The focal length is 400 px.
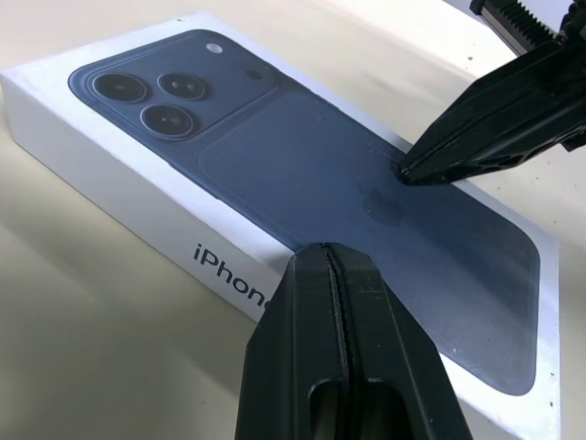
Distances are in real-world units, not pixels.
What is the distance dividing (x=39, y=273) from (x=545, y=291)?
0.552 feet

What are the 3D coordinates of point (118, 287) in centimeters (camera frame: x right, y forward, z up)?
(-5.3, 12.0, -2.1)

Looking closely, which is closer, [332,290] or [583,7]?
[332,290]

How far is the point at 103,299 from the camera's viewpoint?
11.7 cm

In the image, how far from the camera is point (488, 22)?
169 millimetres

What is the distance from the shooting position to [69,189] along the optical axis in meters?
0.134

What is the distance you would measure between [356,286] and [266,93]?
0.107m

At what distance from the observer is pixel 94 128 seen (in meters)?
0.119

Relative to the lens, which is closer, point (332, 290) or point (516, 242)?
point (332, 290)

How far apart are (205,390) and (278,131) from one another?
0.088 metres

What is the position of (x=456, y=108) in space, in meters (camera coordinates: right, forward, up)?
(0.055, 0.134, 0.038)

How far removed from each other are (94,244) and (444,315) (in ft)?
0.357

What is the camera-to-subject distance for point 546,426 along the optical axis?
10.0cm

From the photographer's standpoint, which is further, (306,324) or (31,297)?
(31,297)

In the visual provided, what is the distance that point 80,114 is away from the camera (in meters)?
0.120

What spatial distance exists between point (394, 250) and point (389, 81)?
226mm

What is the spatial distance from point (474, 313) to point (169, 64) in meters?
0.136

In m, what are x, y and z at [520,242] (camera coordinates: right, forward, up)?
(0.089, 0.156, -0.009)

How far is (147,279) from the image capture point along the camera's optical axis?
4.85 inches

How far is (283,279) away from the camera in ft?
0.257

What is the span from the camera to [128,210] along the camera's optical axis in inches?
4.98
